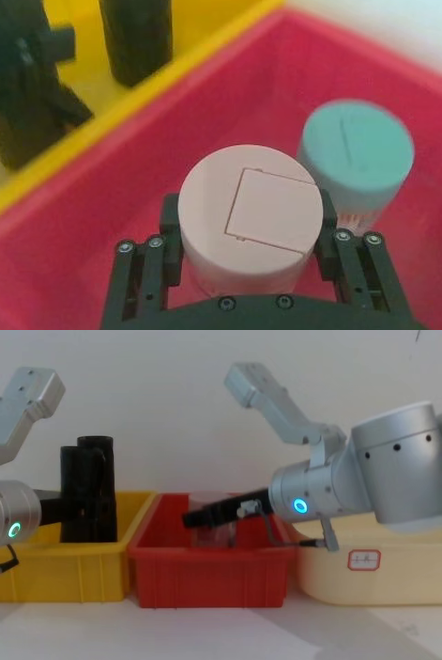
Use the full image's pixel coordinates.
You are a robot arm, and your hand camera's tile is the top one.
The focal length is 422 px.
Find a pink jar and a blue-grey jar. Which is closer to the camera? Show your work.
Pink jar: at (255, 195), depth ≈ 15.1 cm
Blue-grey jar: at (356, 151), depth ≈ 18.0 cm
Comparison: 15.1 < 18.0
Closer: pink jar
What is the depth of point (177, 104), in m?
0.221
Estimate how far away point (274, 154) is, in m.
0.160
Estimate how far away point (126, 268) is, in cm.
14.0
